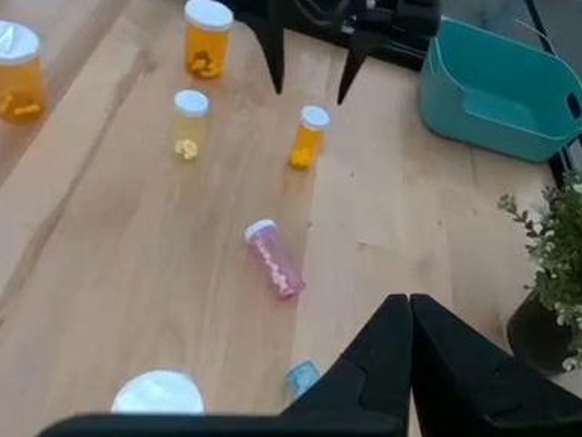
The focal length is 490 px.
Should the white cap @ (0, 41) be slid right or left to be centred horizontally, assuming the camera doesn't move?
right
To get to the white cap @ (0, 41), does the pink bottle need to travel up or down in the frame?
up
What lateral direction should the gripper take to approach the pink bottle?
left
